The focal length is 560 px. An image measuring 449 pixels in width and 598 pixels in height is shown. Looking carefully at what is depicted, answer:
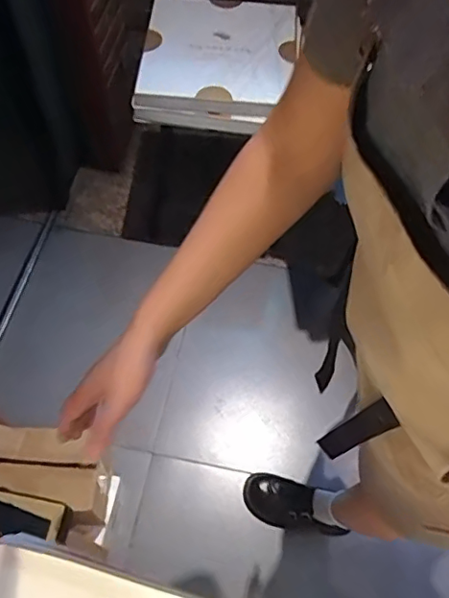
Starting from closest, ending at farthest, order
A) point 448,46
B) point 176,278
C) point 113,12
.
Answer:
1. point 448,46
2. point 176,278
3. point 113,12

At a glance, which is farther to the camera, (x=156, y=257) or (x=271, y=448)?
(x=156, y=257)

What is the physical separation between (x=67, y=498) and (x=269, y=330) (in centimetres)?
67.6

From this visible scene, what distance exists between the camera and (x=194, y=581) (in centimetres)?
122.4

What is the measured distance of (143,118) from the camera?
130.5 centimetres

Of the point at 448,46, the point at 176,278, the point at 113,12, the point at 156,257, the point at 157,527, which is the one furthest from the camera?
the point at 156,257

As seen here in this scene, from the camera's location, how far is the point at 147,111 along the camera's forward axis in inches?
50.09

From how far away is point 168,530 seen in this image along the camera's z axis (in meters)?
1.287

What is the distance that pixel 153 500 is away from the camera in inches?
51.97

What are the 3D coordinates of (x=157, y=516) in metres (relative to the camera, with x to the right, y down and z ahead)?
(-0.155, 0.507, 1.301)

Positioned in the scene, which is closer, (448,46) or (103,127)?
(448,46)

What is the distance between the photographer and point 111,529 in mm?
1264

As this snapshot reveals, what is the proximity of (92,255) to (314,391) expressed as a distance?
821 mm

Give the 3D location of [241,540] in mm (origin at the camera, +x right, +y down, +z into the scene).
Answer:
(39, 555, 1284)

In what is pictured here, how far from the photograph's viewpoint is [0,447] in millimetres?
1090

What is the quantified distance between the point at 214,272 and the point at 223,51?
98.1cm

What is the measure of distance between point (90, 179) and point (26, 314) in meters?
0.455

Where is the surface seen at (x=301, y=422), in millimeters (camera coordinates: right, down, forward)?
(198, 317, 1433)

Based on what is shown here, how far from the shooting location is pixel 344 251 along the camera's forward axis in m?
1.624

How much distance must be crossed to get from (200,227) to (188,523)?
39.55 inches

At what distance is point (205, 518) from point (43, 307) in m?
0.760

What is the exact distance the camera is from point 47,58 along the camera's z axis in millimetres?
1648

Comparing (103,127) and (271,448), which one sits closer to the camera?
(271,448)
